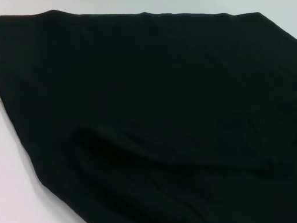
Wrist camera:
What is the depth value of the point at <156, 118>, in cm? about 34.3 cm
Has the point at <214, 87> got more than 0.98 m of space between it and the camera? no
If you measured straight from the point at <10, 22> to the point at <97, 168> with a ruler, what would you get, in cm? about 23.9 cm
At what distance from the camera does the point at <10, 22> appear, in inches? about 16.6 in
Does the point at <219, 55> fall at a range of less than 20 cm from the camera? no
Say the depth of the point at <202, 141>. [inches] about 13.3 in
